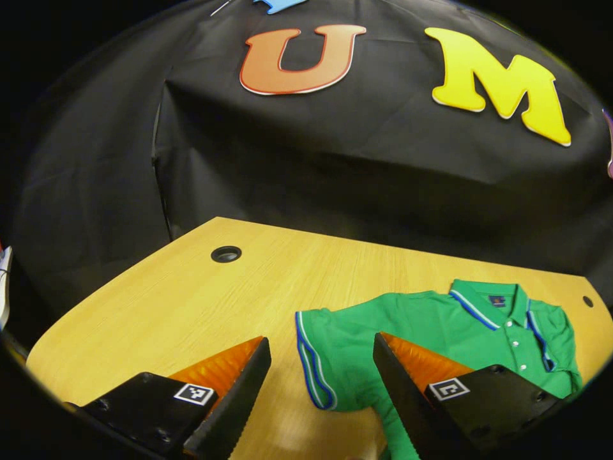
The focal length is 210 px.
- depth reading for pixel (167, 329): 6.8 inches.
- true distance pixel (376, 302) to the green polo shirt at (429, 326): 2.9 inches.
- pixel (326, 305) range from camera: 9.0 inches.
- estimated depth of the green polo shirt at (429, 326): 7.0 inches.
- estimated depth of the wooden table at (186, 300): 8.7 inches.
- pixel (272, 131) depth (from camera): 14.3 inches.
